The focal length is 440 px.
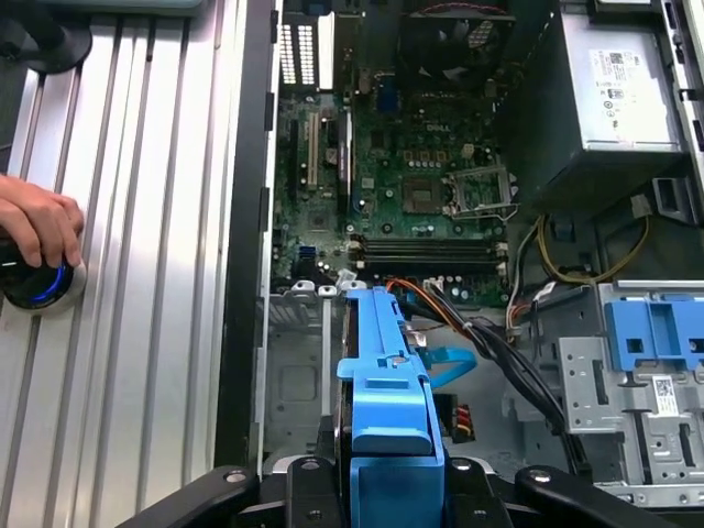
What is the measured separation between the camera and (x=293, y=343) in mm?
435

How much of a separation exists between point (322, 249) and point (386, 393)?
1.110 ft

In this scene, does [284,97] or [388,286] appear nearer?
[388,286]

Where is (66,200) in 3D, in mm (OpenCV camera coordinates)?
(-292, -71, 446)

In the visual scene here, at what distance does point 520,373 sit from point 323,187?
0.265m

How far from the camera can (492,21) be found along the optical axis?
0.360m

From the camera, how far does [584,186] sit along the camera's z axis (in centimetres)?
38.9

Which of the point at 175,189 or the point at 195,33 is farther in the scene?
the point at 195,33

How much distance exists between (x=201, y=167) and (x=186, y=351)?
20.2 centimetres

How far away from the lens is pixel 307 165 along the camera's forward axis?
0.465 m

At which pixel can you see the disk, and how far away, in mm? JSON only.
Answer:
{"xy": [385, 375], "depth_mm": 122}

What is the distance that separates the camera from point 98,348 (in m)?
0.430

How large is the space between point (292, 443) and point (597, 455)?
25.4 centimetres

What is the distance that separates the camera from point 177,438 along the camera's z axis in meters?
0.413

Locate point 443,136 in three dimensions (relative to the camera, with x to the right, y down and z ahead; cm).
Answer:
(10.6, -14.8, 48.8)

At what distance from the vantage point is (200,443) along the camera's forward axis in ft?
1.353

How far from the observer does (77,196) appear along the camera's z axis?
471 mm

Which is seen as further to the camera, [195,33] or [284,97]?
[195,33]
